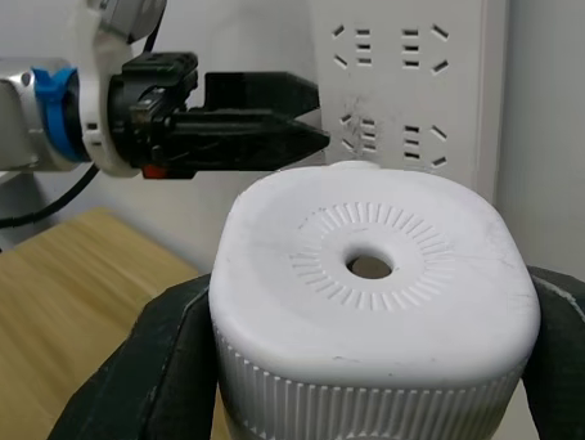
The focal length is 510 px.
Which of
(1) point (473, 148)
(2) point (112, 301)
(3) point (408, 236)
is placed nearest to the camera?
(3) point (408, 236)

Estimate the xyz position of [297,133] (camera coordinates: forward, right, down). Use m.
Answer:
(0.232, 0.003, -0.040)

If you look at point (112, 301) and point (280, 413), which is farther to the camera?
point (112, 301)

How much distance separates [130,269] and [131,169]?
0.34 metres

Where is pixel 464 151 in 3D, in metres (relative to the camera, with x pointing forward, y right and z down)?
(0.206, 0.072, -0.029)

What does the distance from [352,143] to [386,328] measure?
0.573 ft

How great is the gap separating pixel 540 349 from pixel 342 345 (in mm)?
35

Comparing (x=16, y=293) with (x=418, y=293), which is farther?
(x=16, y=293)

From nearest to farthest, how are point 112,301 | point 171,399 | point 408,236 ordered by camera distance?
point 171,399
point 408,236
point 112,301

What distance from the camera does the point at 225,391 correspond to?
0.275 ft

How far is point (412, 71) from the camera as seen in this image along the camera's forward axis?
0.668 ft

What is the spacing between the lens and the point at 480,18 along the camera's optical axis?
0.581ft

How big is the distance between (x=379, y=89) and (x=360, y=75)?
1.1 cm

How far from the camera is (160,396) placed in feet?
0.21

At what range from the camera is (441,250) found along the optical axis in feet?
0.30

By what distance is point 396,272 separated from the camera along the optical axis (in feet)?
0.28

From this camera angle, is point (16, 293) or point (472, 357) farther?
point (16, 293)

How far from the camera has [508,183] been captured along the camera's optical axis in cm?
23.9

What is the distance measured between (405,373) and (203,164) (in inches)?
7.47

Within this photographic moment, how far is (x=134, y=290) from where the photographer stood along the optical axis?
1.787 ft

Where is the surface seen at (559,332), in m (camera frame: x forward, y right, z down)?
(0.075, 0.042, 0.017)

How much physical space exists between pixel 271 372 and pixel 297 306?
0.01 metres

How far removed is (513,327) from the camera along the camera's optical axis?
0.242 feet
